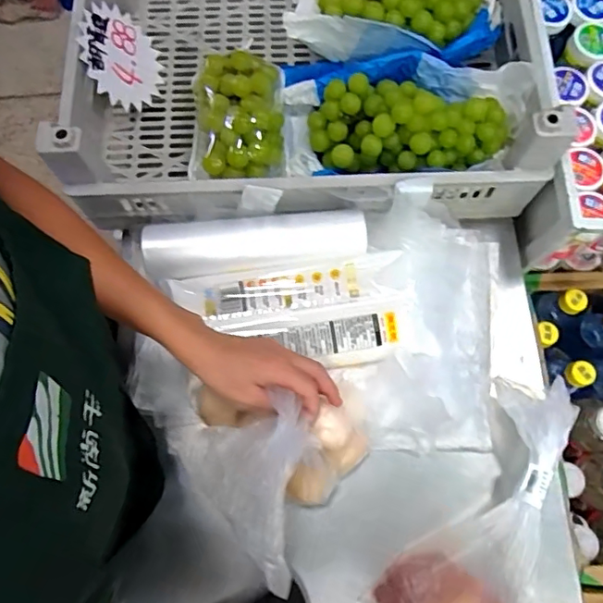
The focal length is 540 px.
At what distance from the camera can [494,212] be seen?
0.70 meters

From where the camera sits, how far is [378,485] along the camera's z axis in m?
0.62

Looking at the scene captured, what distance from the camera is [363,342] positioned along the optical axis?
611 mm

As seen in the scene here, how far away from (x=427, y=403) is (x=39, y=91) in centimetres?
190.0

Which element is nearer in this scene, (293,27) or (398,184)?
(398,184)

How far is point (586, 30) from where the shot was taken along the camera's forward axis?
27.03 inches

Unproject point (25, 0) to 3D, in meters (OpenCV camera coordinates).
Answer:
(-0.966, -1.053, 1.897)

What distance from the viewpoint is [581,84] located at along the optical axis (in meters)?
0.67

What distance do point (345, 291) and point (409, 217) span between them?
128 millimetres

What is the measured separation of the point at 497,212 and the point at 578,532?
0.40 meters

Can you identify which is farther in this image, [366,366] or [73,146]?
[366,366]

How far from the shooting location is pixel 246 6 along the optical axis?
78.9 cm

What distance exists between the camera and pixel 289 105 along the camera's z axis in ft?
2.32

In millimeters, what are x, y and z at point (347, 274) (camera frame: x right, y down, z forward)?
(53, -32, 628)

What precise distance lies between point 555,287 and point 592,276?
5.4 centimetres

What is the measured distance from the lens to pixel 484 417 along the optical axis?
603 millimetres

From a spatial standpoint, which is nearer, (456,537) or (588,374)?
(456,537)

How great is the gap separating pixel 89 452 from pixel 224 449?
0.540 ft

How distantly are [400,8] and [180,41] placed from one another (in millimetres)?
310

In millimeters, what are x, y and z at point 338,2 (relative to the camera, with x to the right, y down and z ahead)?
(47, -383, 695)

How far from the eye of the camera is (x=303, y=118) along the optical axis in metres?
0.71
